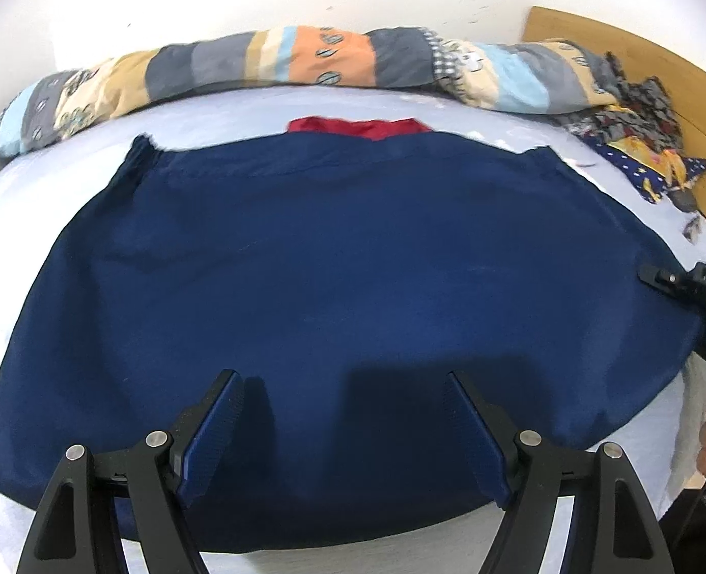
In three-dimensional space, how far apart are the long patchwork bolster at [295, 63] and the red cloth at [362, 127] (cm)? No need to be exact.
34 cm.
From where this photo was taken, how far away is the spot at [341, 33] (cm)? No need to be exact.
53 cm.
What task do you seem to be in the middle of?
Spreading out or folding navy fabric
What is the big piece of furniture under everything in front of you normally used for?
Sleeping or resting
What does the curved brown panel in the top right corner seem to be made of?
It seems to be made of wood.
